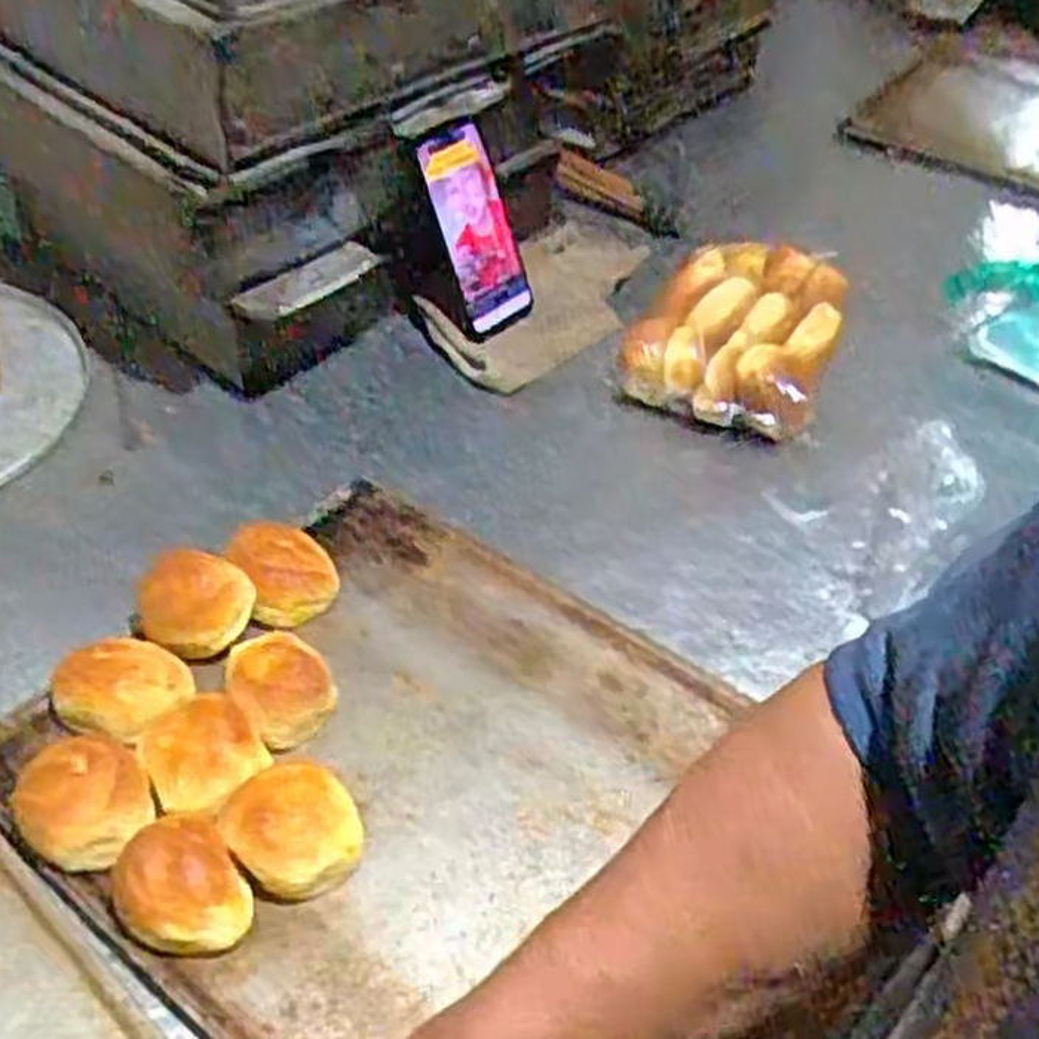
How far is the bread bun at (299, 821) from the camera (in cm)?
57.0
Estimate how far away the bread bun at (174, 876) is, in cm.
54.1
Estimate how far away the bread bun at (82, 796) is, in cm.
57.5
